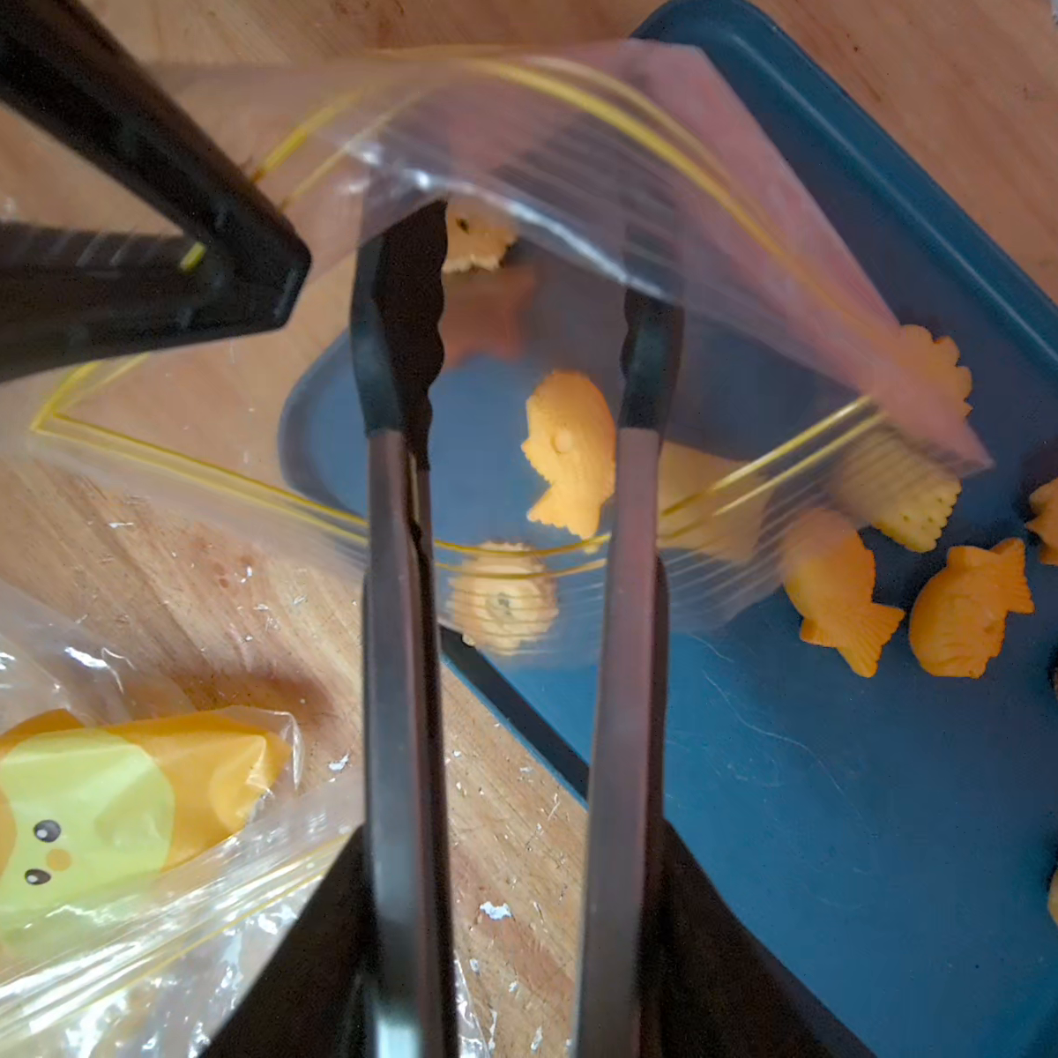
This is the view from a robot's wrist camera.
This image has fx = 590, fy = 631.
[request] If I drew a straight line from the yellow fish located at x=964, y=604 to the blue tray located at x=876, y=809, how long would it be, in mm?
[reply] 84 millimetres
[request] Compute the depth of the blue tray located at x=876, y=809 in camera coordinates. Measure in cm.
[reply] 23.8 centimetres
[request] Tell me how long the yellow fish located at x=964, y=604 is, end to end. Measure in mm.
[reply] 65 millimetres
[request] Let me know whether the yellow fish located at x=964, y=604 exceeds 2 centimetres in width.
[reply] Yep
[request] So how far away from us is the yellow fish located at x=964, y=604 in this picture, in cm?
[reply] 22.5 centimetres
